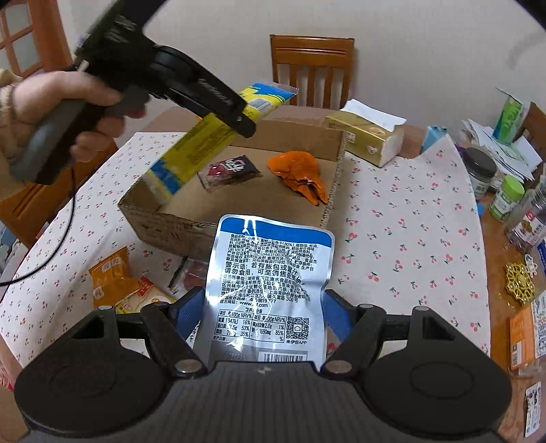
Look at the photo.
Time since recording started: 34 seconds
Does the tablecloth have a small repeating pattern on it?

Yes, the tablecloth has a small repeating pattern.

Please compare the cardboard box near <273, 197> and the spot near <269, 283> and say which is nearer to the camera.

The spot near <269, 283>.

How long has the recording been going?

34 seconds

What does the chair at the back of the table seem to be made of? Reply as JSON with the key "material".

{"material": "wood"}

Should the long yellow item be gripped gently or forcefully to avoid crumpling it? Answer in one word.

Gently

